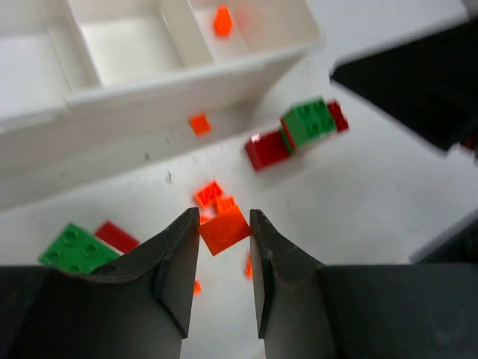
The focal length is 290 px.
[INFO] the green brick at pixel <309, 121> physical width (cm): 3.6
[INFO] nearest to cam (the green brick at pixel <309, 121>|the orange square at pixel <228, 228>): orange square
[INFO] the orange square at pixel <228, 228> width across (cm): 2.2
